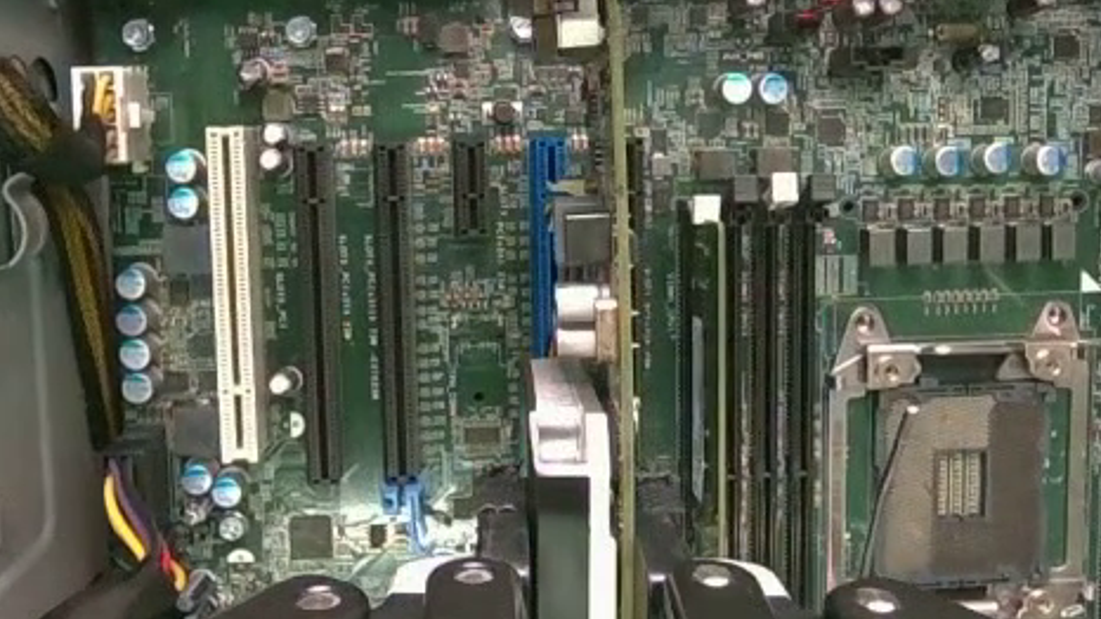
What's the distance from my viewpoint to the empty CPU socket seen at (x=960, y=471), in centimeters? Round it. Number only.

26

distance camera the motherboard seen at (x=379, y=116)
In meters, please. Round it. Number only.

0.25

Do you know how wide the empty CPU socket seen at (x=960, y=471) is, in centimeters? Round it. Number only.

5

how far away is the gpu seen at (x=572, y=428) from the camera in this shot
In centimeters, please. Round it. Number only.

14

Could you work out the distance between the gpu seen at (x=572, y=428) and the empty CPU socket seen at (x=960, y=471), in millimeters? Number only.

175

